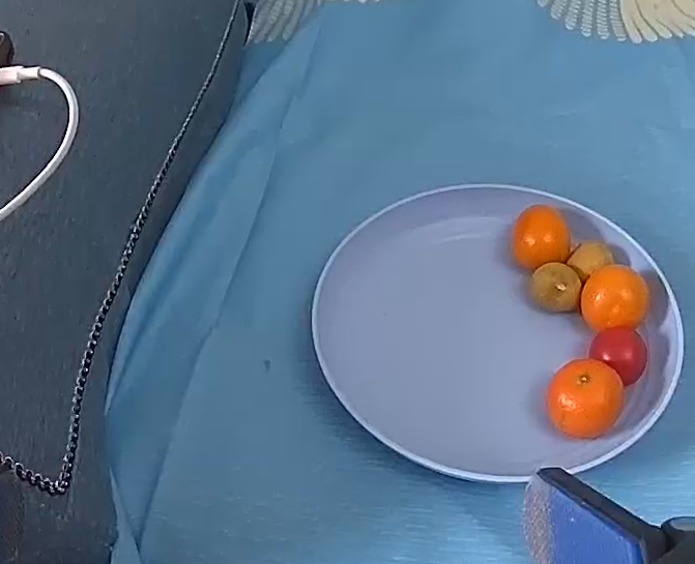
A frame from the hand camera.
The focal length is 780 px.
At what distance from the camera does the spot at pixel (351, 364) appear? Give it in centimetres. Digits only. 38.5
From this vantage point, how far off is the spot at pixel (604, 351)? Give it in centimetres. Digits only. 36.9
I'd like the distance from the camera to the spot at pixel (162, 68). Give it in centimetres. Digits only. 46.3
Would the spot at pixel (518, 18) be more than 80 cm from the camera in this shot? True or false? false
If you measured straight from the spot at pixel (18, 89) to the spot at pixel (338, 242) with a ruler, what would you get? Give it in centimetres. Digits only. 20.7
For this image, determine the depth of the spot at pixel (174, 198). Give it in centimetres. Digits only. 47.8
